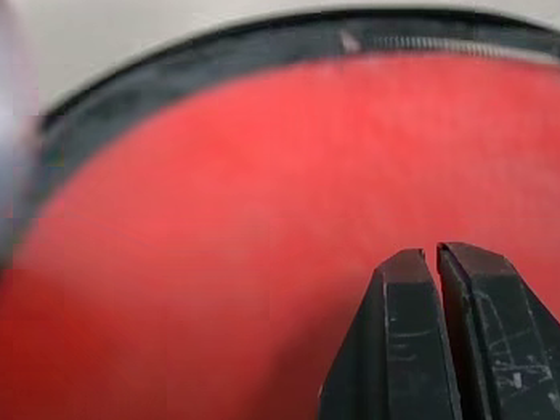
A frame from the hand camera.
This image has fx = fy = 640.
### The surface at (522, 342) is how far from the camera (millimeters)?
68

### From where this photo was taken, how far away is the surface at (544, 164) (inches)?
5.2

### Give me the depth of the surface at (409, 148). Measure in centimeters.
14.0

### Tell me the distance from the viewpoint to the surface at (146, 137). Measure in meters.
0.156

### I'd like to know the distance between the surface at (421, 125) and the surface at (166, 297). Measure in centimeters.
6.8

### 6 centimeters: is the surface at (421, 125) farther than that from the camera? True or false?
True

